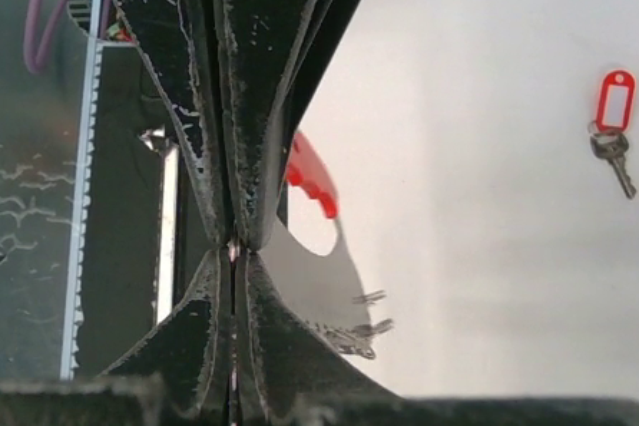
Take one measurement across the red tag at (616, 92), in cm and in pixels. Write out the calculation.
Physical span ≈ 4.4 cm
Endpoints: (610, 128), (621, 70)
Span in the image = √((621 - 610)² + (128 - 70)²) = 59 px
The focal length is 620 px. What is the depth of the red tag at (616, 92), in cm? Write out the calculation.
Depth = focal length · physical span / span in the image = 620 · 4.4 / 59 = 46.2 cm
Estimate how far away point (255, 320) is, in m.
0.098
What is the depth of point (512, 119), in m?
0.470
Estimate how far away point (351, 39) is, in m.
0.498
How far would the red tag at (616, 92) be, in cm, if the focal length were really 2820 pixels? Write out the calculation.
Depth = focal length · physical span / span in the image = 2820 · 4.4 / 59 = 210.3 cm
